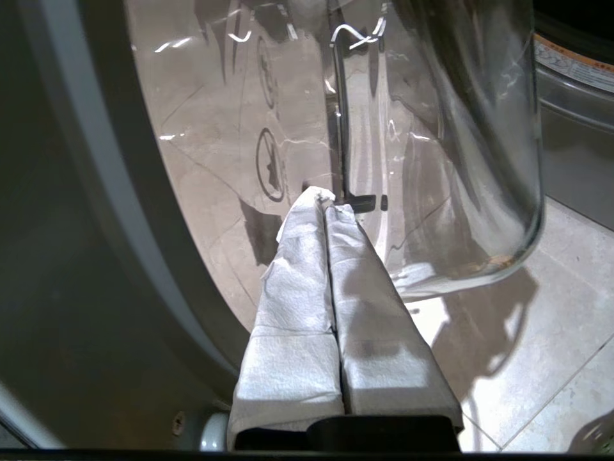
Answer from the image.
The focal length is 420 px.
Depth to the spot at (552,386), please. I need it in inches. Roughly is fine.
Looks like 27 in.
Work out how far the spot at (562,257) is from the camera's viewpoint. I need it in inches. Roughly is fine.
Depth: 29 in.
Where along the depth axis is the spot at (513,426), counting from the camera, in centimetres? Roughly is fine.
Maybe 70 cm.
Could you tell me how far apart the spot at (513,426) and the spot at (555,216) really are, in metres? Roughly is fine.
I'd say 0.36 m.
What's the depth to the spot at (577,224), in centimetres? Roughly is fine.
About 74 cm from the camera.
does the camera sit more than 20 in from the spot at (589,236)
yes
